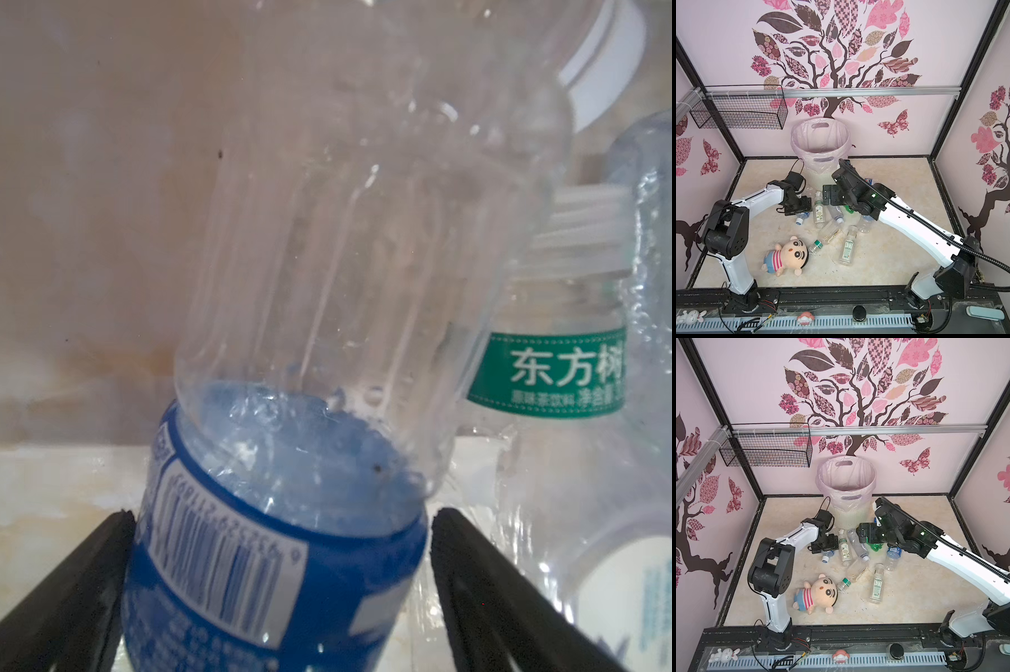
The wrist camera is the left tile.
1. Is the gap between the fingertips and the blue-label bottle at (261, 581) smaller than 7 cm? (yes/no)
yes
